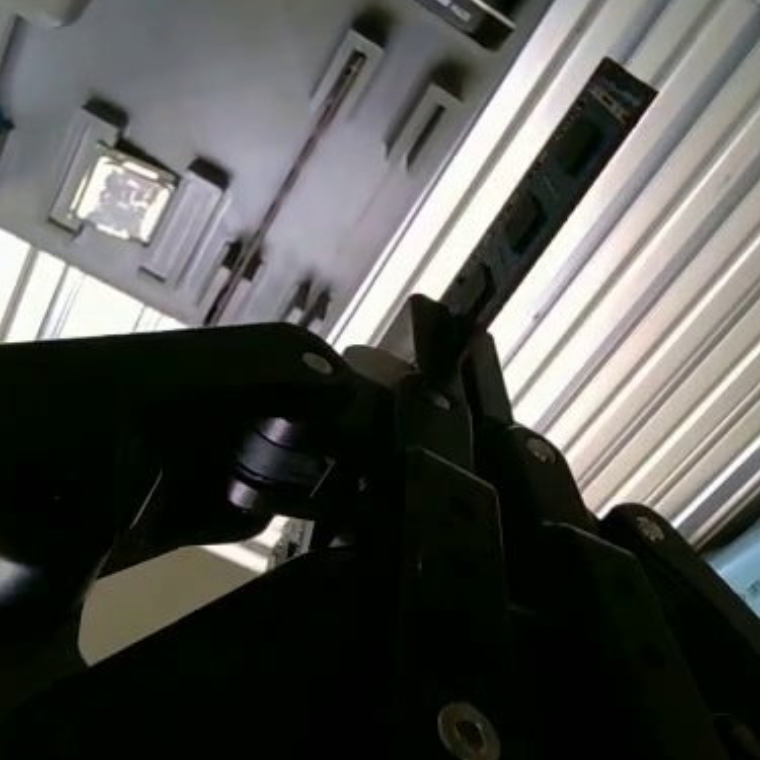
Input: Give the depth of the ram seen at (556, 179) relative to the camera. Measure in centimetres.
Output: 13.9 centimetres
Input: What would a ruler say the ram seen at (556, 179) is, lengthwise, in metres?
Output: 0.050 metres
